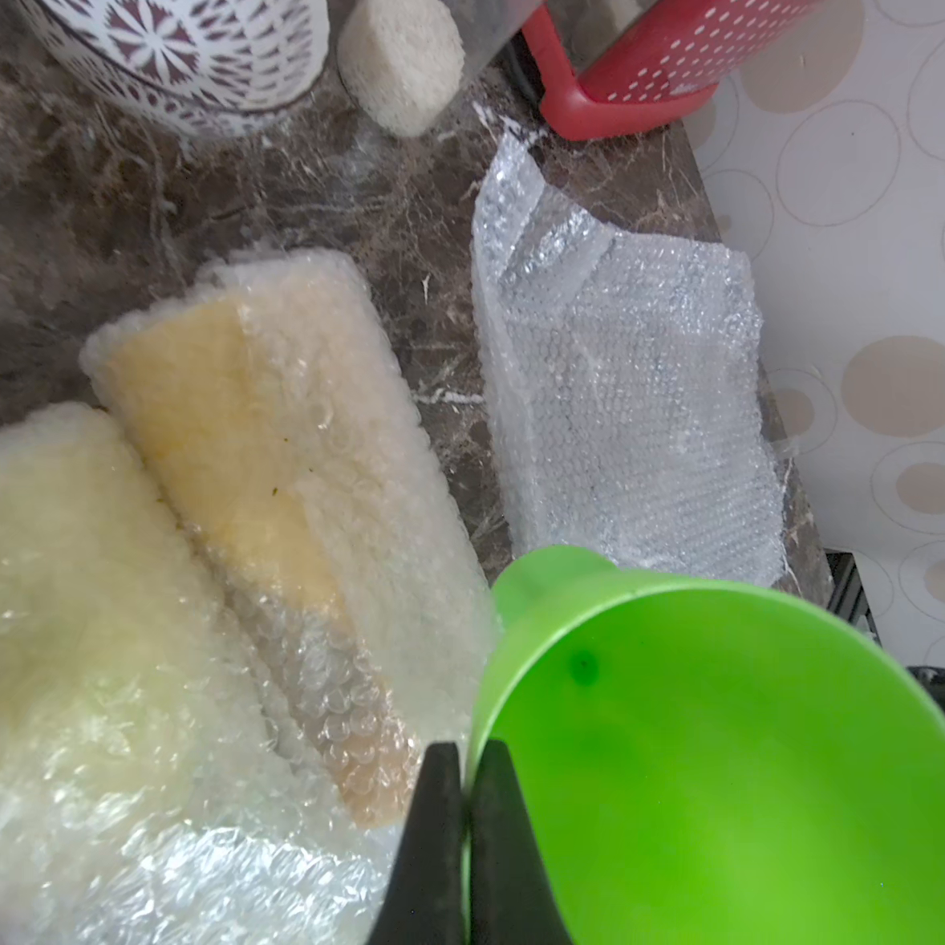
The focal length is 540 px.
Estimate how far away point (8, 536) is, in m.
0.12
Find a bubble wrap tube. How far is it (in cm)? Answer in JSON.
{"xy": [249, 381], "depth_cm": 15.0}
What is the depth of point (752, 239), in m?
0.61
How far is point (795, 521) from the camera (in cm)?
57.4
